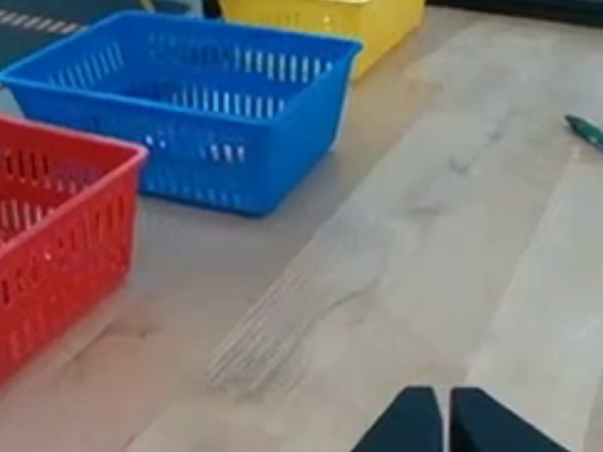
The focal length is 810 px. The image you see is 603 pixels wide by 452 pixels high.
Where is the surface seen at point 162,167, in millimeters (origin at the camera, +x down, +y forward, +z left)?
(-27, 393, 65)

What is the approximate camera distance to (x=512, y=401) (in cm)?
27.9

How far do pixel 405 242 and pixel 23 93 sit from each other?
0.19 m

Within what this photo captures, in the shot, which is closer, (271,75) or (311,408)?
(311,408)

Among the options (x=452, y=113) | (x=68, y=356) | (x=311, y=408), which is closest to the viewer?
(x=311, y=408)

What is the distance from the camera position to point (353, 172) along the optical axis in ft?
1.42

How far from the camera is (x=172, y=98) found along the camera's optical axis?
0.49 metres

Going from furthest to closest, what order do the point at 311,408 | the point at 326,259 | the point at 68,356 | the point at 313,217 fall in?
the point at 313,217 > the point at 326,259 > the point at 68,356 > the point at 311,408

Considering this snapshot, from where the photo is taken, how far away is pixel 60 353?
31.3 centimetres

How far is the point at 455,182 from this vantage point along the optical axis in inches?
16.43

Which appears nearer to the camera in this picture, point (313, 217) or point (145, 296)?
point (145, 296)

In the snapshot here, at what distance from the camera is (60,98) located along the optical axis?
0.39 meters

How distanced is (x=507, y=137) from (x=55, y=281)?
0.888 ft

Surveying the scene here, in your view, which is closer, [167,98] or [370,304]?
[370,304]

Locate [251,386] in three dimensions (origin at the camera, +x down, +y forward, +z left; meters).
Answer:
(0.059, 0.293, 0.018)

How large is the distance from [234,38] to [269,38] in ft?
0.07

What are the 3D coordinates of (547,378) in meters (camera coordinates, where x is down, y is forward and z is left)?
(0.057, 0.288, -0.091)

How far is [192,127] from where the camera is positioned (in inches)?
14.52

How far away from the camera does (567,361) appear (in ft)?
0.97

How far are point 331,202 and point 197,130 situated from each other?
79mm

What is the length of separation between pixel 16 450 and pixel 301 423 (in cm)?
9.5

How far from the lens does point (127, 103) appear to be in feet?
1.22

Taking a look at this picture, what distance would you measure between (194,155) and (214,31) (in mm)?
115
